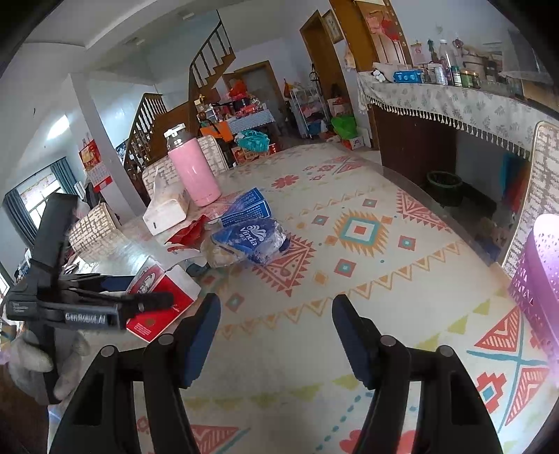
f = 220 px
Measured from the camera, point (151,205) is 16.1 inches away.
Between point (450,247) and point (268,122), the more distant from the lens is point (268,122).
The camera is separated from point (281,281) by 8.3 inches.
